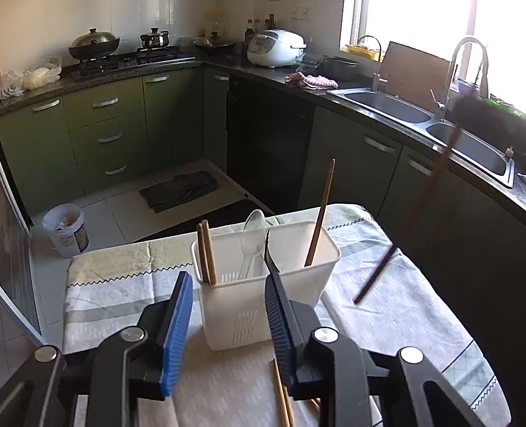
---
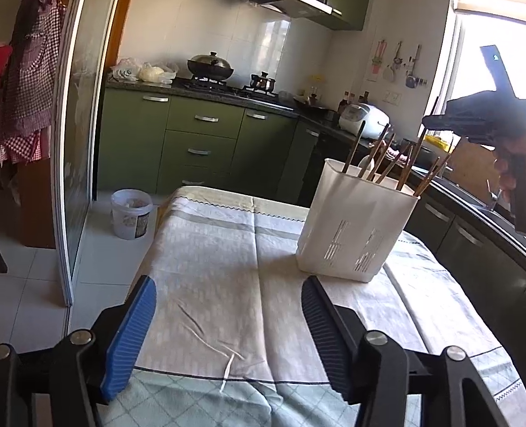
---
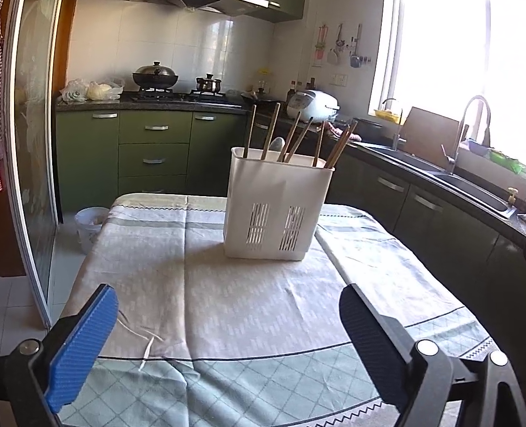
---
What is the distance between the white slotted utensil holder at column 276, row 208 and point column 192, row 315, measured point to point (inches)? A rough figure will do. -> 7
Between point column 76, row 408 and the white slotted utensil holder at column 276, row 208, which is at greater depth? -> white slotted utensil holder at column 276, row 208
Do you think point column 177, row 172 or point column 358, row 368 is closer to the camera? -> point column 358, row 368
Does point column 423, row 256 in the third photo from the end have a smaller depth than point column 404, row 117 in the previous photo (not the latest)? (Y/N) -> Y
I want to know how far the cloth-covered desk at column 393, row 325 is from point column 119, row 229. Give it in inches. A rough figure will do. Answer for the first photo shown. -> 59
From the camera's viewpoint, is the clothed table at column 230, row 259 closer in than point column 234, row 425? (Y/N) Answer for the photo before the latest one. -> N
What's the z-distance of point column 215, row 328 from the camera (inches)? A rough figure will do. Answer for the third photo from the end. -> 12
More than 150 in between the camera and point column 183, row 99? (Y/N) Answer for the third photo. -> N
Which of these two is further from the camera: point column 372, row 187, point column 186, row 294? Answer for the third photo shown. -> point column 372, row 187
